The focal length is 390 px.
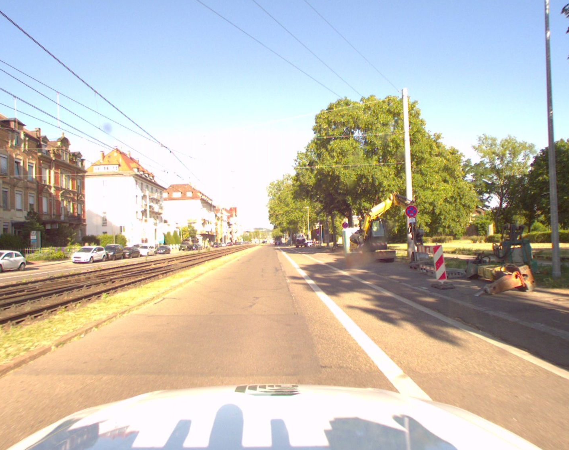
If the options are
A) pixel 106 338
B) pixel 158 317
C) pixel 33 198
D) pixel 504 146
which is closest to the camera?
pixel 106 338

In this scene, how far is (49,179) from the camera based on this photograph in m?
48.7

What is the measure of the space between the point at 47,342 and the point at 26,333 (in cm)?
97

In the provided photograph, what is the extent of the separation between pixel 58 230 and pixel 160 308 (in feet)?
139

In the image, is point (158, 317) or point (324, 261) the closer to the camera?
point (158, 317)

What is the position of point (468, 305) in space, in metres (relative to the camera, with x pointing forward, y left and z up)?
(8.94, -4.13, -1.79)

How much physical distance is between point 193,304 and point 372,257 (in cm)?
1489

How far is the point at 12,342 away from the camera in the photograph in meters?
5.54

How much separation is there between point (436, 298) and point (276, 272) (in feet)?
31.2

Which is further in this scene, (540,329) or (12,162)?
(12,162)

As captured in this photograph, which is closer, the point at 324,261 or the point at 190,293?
the point at 190,293

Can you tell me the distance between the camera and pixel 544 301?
8.64 m

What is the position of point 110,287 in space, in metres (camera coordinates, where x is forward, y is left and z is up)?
(13.59, 6.27, -2.25)

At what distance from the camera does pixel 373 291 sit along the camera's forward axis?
11980 mm

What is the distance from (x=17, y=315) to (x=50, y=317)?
76 cm

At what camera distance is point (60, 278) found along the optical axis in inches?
672

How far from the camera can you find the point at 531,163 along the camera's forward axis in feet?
268

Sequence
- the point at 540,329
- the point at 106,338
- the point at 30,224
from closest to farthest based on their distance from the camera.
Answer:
the point at 106,338, the point at 540,329, the point at 30,224

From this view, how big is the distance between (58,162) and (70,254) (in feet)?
49.6

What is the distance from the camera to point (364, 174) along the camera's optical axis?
30.3 metres

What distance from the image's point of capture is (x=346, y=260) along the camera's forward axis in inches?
1074

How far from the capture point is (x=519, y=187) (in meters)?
79.2

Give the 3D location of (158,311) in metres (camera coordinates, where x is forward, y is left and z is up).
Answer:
(8.52, 2.84, -1.92)
